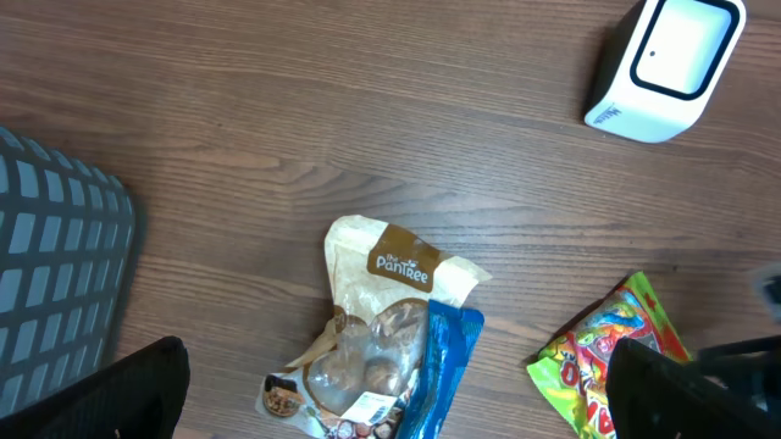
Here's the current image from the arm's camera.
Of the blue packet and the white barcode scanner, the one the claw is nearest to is the blue packet.
